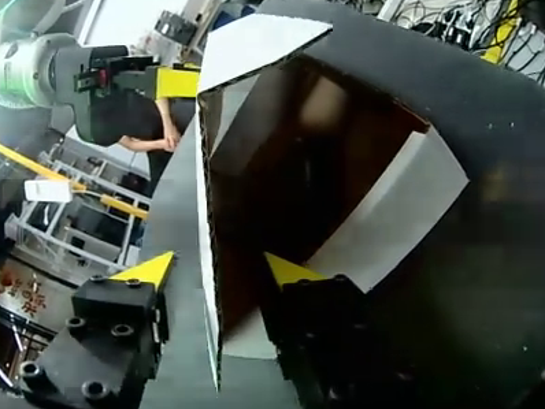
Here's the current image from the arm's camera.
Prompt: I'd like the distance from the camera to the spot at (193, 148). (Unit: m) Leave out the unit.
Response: 0.562

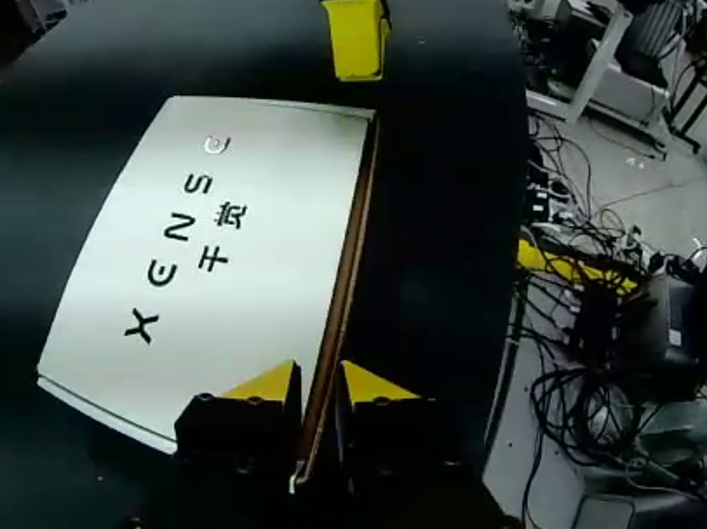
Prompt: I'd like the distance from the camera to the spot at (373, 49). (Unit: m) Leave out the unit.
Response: 0.141

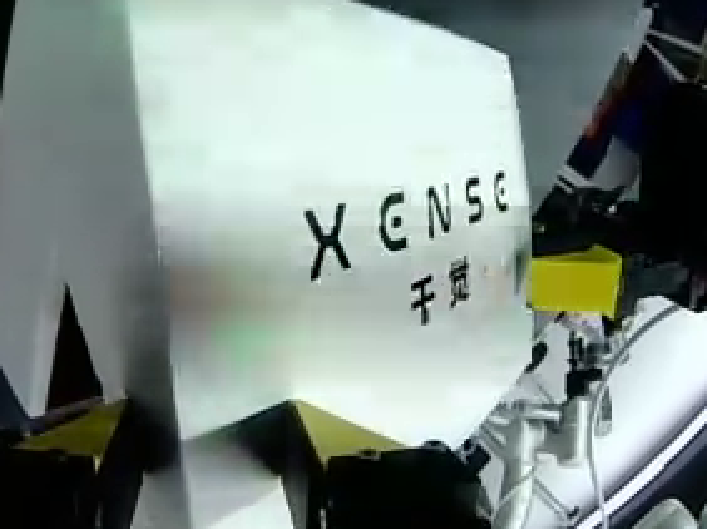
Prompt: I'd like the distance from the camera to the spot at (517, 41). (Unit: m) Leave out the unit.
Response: 0.331

